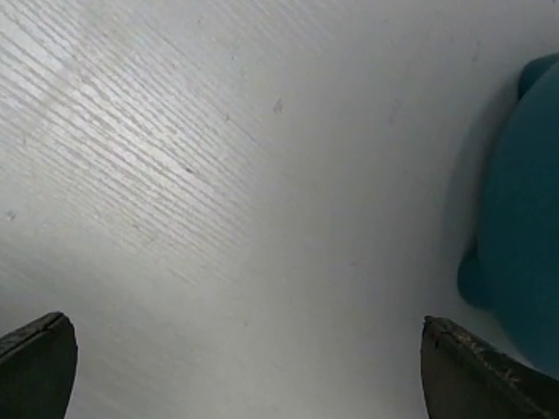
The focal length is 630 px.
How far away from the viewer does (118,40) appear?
25.4cm

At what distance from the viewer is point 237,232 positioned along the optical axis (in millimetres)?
283

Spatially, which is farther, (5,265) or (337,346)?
(337,346)

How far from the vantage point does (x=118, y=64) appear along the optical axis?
254 mm

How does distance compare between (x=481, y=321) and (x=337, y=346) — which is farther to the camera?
(x=481, y=321)

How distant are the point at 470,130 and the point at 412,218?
0.060 meters

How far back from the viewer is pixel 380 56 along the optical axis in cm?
31.1

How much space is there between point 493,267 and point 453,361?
20.8 cm

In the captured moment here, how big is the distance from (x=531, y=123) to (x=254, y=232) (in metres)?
0.143

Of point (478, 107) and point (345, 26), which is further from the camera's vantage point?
point (478, 107)

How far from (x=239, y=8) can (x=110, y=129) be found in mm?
77

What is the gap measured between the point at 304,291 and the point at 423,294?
0.074 meters

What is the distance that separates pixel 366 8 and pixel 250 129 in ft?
0.276

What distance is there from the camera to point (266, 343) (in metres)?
0.293

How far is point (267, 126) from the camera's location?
0.938 ft

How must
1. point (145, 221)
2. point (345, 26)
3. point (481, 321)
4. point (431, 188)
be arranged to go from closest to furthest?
point (145, 221) < point (345, 26) < point (431, 188) < point (481, 321)

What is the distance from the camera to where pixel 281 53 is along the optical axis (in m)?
0.287

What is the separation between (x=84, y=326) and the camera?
253 millimetres

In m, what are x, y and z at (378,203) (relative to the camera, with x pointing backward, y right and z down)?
(-0.317, 0.050, -0.002)

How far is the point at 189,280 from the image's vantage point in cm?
27.3

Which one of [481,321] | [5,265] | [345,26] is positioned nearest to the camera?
[5,265]

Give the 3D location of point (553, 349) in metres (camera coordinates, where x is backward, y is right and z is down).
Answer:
(-0.293, 0.130, 0.067)

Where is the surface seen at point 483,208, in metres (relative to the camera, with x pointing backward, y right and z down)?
(-0.322, 0.104, 0.000)
